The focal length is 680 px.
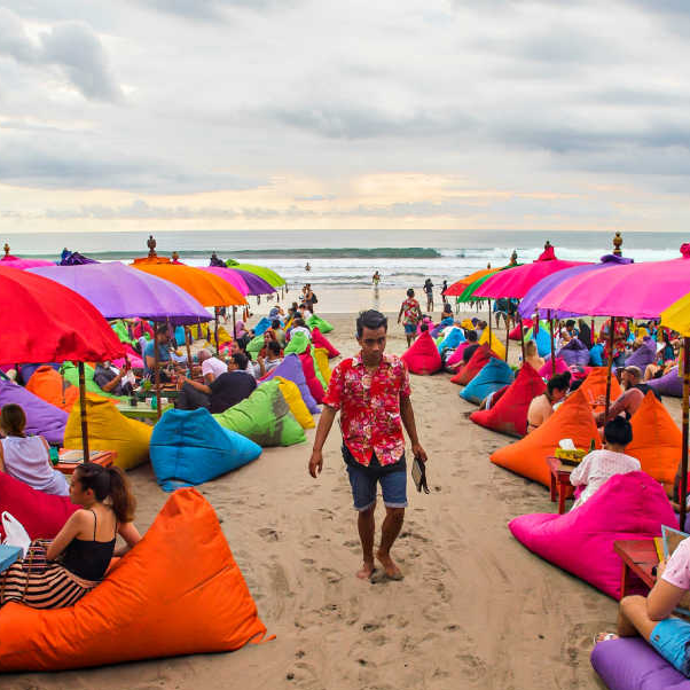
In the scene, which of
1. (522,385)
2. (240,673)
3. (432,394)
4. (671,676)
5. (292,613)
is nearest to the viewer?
(671,676)

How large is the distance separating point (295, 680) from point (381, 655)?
1.51 feet

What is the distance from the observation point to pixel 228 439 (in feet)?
20.6

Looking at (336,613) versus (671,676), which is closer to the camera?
(671,676)

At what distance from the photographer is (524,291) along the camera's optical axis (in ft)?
26.6

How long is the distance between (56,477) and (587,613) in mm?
3487

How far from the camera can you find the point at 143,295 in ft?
18.2

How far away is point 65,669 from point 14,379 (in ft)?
25.2

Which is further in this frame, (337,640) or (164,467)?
(164,467)

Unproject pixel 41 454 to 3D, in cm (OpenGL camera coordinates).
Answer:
(-199, -72, -450)

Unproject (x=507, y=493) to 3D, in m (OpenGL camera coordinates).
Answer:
(1.40, -1.28, -5.80)

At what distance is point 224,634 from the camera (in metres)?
3.31

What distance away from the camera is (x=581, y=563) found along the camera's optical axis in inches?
158

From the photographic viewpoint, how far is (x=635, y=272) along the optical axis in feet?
15.2

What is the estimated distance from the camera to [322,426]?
401 centimetres

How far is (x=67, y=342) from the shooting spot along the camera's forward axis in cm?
272

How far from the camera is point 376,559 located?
4.40 metres

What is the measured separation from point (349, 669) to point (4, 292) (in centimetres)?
226

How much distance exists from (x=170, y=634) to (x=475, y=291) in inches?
281

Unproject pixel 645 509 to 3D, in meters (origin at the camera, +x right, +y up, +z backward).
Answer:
(1.74, -0.95, -3.88)

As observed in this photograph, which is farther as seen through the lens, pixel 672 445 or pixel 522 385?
pixel 522 385

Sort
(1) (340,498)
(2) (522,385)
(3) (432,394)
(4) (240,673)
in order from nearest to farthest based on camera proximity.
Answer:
1. (4) (240,673)
2. (1) (340,498)
3. (2) (522,385)
4. (3) (432,394)

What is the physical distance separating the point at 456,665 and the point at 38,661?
1956mm
